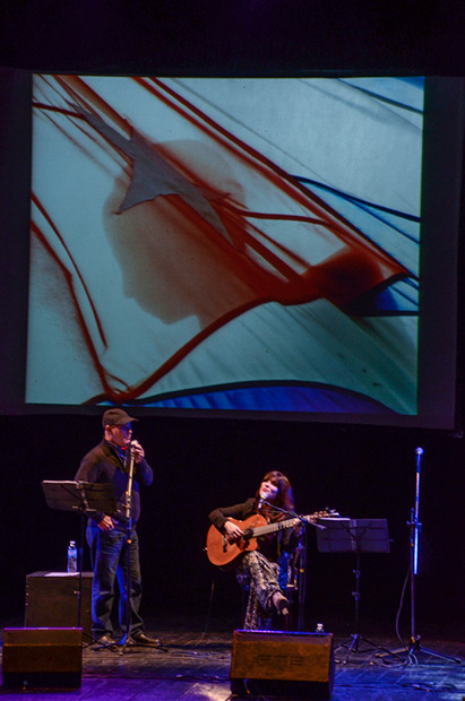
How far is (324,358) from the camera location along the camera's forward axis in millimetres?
14172

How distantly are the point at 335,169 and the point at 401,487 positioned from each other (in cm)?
275

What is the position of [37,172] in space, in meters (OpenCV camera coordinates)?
(-1.50, -1.37, 14.78)

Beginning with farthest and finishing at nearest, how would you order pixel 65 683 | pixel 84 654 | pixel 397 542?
pixel 397 542 > pixel 84 654 > pixel 65 683

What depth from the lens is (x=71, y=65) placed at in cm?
1507

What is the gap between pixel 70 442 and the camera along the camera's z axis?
52.1 ft

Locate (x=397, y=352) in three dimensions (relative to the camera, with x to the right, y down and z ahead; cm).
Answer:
(121, 1, 1404)

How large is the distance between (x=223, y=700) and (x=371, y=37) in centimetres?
614

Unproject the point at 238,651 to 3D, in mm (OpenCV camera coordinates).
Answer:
(30, 1610, 10258)

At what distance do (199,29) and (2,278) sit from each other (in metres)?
2.49

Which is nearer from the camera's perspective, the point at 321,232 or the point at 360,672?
the point at 360,672

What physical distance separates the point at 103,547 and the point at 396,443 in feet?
9.93

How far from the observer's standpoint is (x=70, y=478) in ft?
52.2

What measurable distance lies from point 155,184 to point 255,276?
41.7 inches

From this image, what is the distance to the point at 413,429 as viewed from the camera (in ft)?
48.9

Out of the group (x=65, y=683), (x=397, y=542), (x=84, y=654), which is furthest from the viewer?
(x=397, y=542)

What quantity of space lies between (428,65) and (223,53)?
1.61m

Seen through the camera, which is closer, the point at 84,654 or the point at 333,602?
the point at 84,654

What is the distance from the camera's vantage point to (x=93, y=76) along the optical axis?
14734mm

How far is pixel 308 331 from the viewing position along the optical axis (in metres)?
14.2

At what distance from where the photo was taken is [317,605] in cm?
1566

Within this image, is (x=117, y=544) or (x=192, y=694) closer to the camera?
(x=192, y=694)

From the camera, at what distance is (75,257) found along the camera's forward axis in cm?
1467
